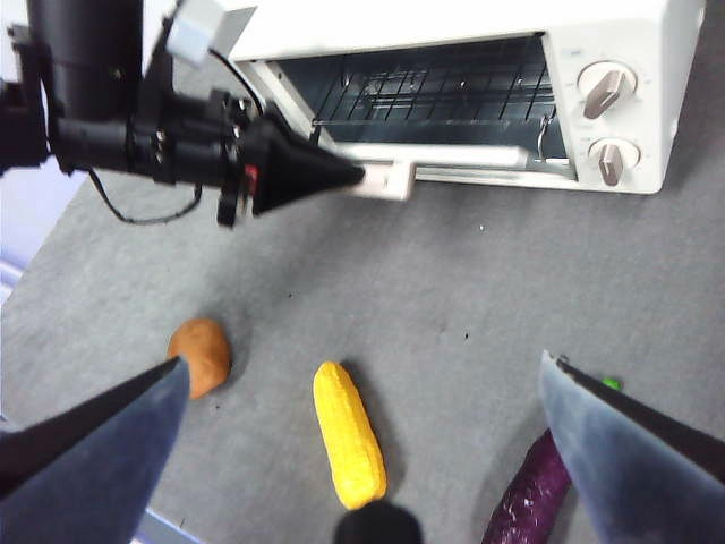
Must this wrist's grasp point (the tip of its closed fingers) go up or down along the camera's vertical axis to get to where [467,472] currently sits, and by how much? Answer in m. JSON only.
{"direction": "down", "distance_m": 0.136}

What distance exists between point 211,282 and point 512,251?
1.223 ft

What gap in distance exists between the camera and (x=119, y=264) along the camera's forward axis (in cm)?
74.4

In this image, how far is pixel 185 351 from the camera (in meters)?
0.530

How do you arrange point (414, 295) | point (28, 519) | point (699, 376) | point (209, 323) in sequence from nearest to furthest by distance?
point (28, 519) < point (699, 376) < point (414, 295) < point (209, 323)

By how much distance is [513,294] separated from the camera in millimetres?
462

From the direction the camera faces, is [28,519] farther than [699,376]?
No

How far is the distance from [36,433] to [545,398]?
110 millimetres

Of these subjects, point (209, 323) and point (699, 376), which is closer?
point (699, 376)

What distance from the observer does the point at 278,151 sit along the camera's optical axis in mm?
362

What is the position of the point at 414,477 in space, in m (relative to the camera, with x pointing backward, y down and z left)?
(-0.426, 0.172, -0.035)

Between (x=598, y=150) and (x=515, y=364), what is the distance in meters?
0.184

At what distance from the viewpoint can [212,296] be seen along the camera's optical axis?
0.631 metres

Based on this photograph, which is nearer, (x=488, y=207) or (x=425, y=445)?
(x=425, y=445)

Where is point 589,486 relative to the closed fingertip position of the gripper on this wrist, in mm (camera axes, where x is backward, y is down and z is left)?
(24, 20, -47)

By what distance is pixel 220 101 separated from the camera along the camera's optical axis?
0.365 metres

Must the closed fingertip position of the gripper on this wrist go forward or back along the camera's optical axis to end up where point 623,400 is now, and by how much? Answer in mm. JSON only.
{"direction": "back", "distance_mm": 28}

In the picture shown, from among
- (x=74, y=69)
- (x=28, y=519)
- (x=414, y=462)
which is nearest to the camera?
(x=28, y=519)

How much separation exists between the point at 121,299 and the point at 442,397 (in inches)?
19.07

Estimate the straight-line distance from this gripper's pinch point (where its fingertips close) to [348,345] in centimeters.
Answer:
38.4

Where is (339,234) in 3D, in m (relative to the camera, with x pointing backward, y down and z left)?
(-0.588, -0.042, 0.037)

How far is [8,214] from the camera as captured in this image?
1.353m

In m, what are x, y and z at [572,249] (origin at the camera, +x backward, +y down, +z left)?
(-0.458, -0.018, -0.180)

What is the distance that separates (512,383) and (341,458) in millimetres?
154

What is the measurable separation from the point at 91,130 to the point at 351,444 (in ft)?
0.987

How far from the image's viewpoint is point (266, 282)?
602 mm

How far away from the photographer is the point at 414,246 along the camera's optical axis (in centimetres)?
53.5
